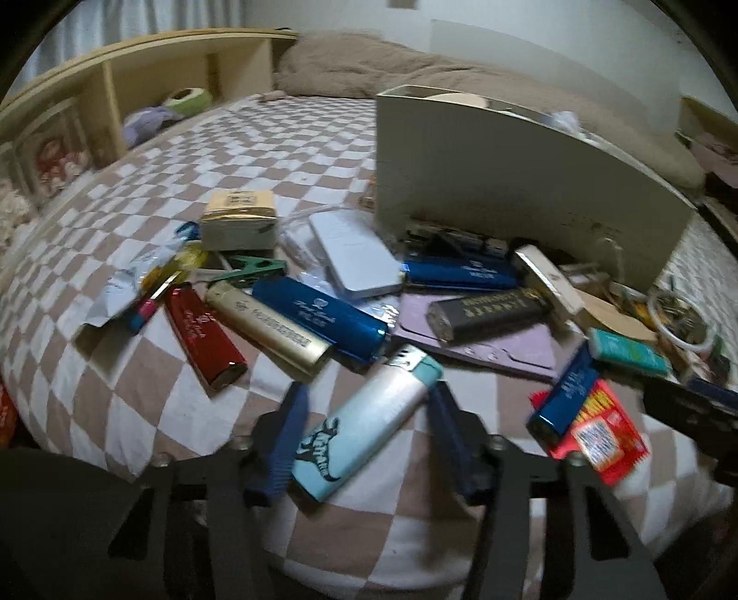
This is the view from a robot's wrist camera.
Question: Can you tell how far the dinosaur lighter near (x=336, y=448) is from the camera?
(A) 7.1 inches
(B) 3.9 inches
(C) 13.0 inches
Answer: (B) 3.9 inches

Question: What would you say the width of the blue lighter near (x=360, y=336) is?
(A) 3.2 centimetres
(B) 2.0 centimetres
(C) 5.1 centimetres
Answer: (B) 2.0 centimetres

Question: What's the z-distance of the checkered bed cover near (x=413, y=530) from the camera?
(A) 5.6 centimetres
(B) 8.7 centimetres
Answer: (B) 8.7 centimetres

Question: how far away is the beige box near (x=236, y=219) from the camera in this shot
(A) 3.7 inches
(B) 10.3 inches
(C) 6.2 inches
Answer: (C) 6.2 inches

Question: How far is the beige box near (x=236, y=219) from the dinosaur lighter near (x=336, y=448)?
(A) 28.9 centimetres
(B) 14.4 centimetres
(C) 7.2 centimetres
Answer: (B) 14.4 centimetres

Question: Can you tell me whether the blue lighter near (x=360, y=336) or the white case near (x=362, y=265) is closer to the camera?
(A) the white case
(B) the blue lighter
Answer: (B) the blue lighter

